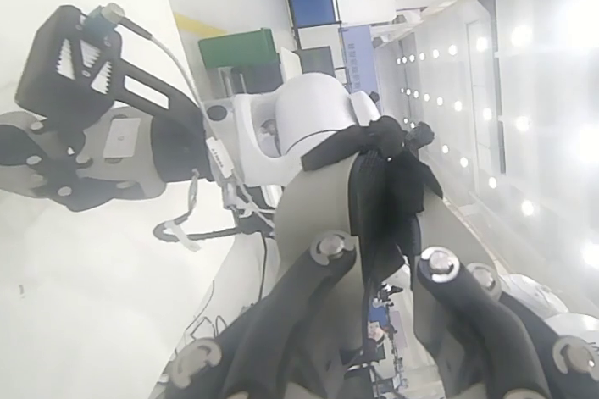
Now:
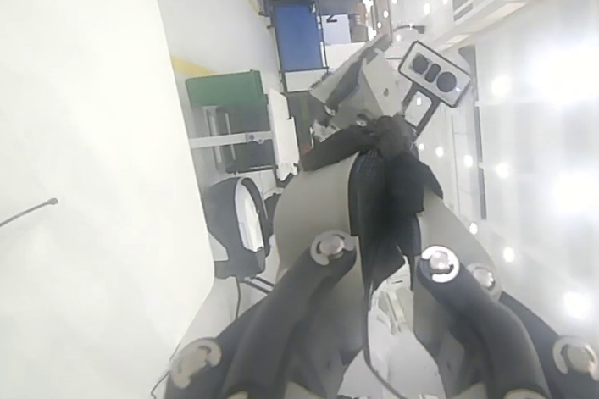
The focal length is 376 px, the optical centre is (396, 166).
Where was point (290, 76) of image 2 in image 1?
[303, 33]
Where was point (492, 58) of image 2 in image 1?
[513, 4]
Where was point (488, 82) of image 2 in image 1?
[508, 31]
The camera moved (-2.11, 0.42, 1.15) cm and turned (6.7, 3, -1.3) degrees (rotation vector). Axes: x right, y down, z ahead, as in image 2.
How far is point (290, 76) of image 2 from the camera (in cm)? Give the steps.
Same point in image 1: (303, 33)
Lens distortion: small
Without the rotation = (303, 33) rotated by (-6.7, -3, 1.3) degrees = (288, 77)
Shift in x = 288 - 290 = -2 px, too small to triangulate
Depth: about 583.5 cm
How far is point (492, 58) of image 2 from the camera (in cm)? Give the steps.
Same point in image 1: (513, 4)
Lens distortion: small
Without the rotation = (513, 4) rotated by (-6.7, -3, 1.3) degrees = (490, 58)
Shift in x = 490 - 492 = -2 px, too small to triangulate
Depth: about 573.0 cm
